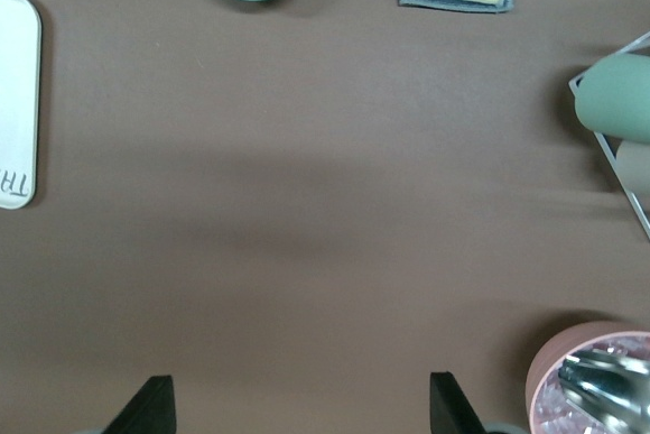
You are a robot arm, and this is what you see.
how much further forward from fingertips to the pink bowl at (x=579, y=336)
I need it in cm.
30.5

Does the end effector need a leftward or rightward shift to align with the pink bowl?
right

